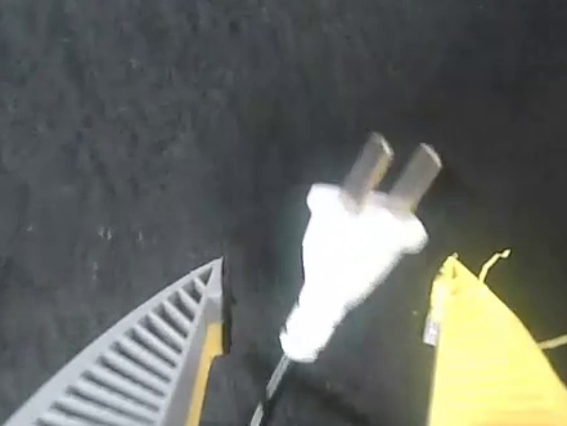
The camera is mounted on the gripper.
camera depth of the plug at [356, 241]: 0.118 m.
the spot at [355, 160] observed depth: 0.122 m.
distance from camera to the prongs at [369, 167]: 0.120 m.
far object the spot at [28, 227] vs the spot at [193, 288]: The spot at [28, 227].
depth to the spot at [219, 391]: 0.135 m.
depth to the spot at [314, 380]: 0.132 m.
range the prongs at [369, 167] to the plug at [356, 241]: 0.015 m.
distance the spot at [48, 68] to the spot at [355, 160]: 0.071 m.
